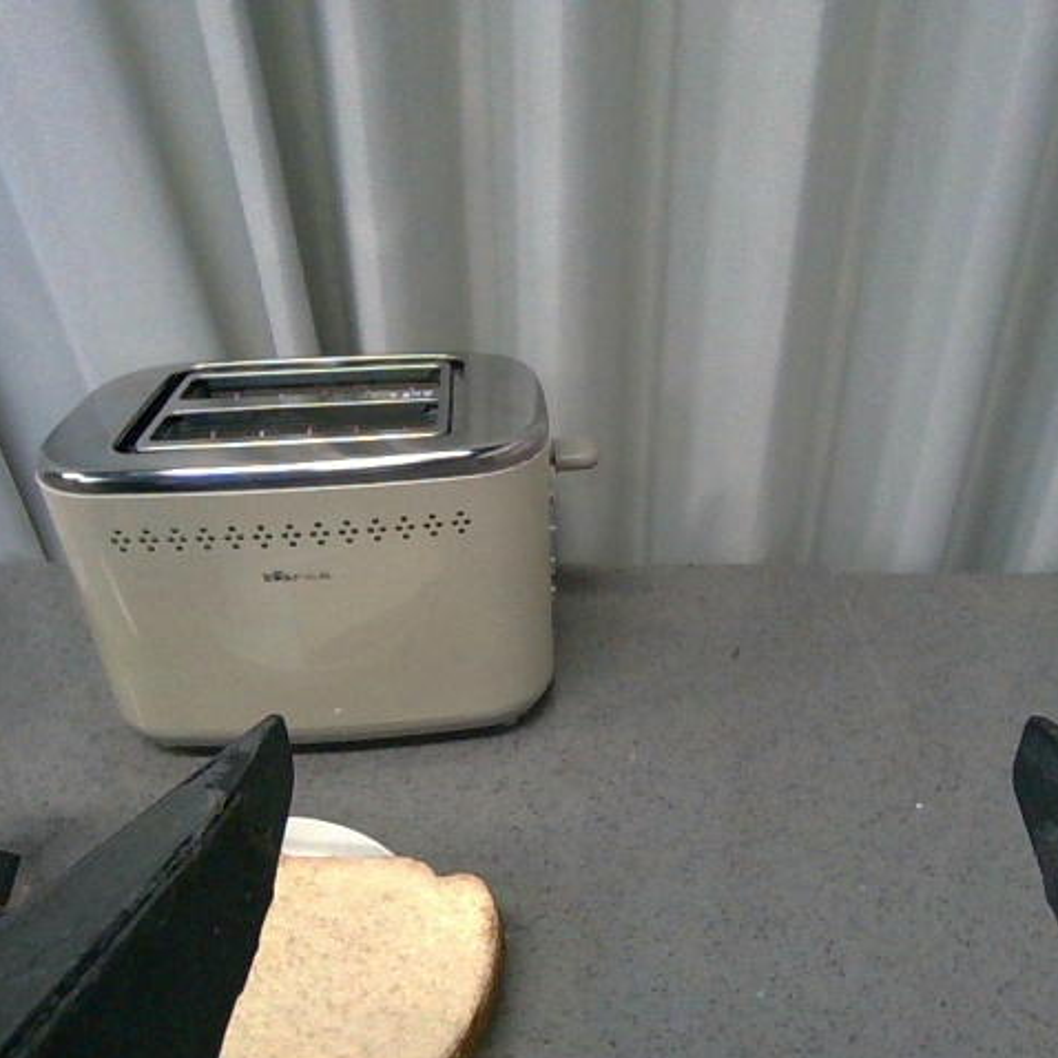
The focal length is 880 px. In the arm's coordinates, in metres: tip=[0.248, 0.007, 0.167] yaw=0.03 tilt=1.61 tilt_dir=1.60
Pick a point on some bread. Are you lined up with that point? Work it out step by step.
Bread: pixel (377, 963)
Going straight down, the gripper lands: below the picture
Error right in the picture ≈ -0.090 m
Error up in the picture ≈ 0.157 m
Picture right, in the arm's axes = (cos(yaw), sin(yaw)) = (cos(0.03), sin(0.03)) = (1.000, 0.030)
Picture up, in the arm's axes = (-sin(yaw), cos(yaw)) = (-0.030, 1.000)
Move = error right * picture right + error up * picture up = -0.090 * (1.000, 0.030) + 0.157 * (-0.030, 1.000) = (-0.095, 0.154) m
New position = tip + move = (0.248, 0.007) + (-0.095, 0.154) = (0.153, 0.161) m
Length of the move = sqrt((-0.095)^2 + 0.154^2) = 0.181 m
Lined up (within 0.02 m)? 0.181 >= 0.02, so no
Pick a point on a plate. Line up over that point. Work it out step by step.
Plate: pixel (308, 835)
Going straight down, the gripper lands: below the picture
Error right in the picture ≈ -0.139 m
Error up in the picture ≈ 0.233 m
Picture right, in the arm's axes = (cos(yaw), sin(yaw)) = (cos(0.03), sin(0.03)) = (1.000, 0.030)
Picture up, in the arm's axes = (-sin(yaw), cos(yaw)) = (-0.030, 1.000)
Move = error right * picture right + error up * picture up = -0.139 * (1.000, 0.030) + 0.233 * (-0.030, 1.000) = (-0.146, 0.229) m
New position = tip + move = (0.248, 0.007) + (-0.146, 0.229) = (0.102, 0.236) m
Length of the move = sqrt((-0.146)^2 + 0.229^2) = 0.272 m
Already lined up (within 0.02 m)? 0.272 >= 0.02, so no
